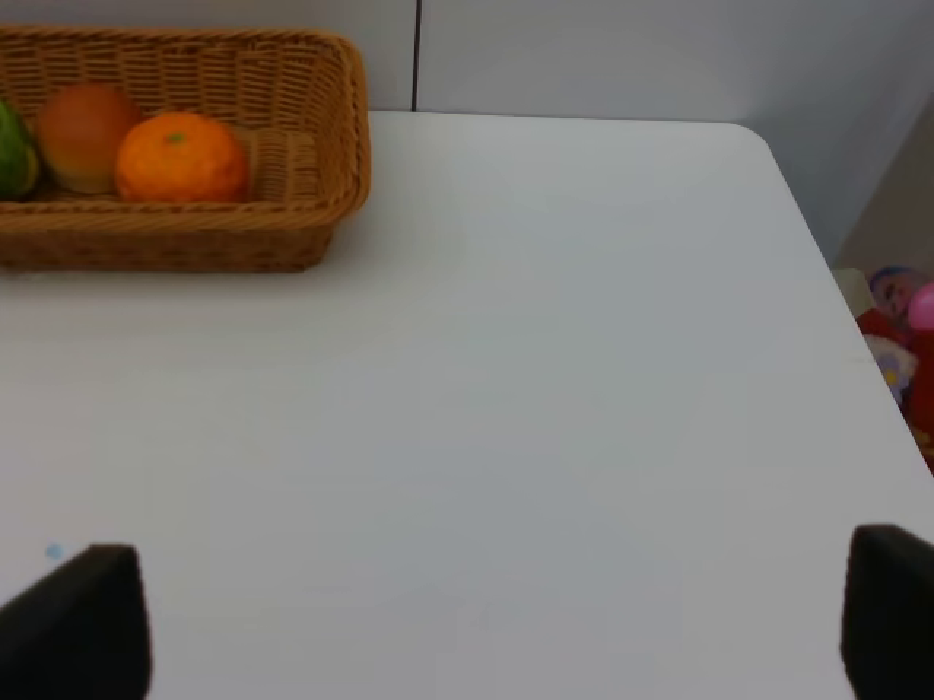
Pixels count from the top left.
the orange located at x=180, y=156 ahead of fingertips along the gripper's pointing direction = 407 mm
the orange located at x=180, y=156 offset from gripper (L/R) = Left: 164 mm
